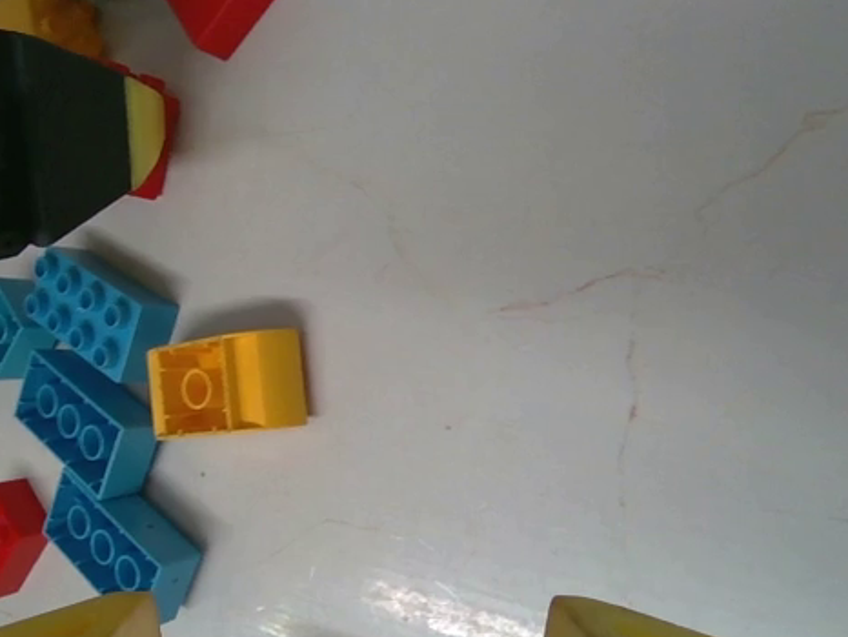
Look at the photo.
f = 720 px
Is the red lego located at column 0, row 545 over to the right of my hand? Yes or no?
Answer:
No.
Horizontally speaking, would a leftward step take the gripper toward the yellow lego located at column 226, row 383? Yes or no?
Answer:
Yes.
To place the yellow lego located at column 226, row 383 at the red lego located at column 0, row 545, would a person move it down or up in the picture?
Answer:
Down.
